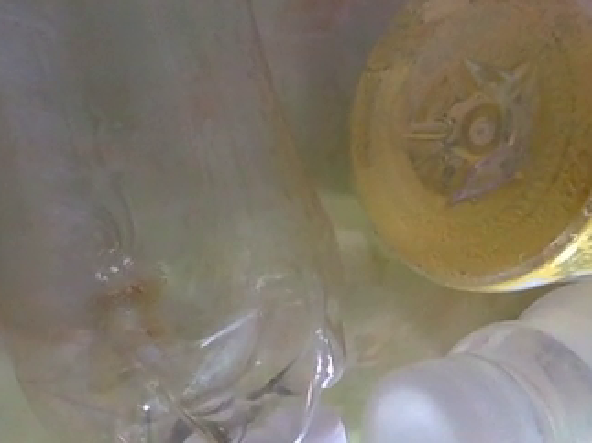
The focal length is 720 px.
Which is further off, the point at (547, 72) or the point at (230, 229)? The point at (230, 229).
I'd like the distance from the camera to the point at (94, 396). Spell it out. Fifteen centimetres.
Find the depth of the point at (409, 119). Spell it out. Sixteen centimetres.
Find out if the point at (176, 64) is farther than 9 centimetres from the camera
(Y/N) Y.
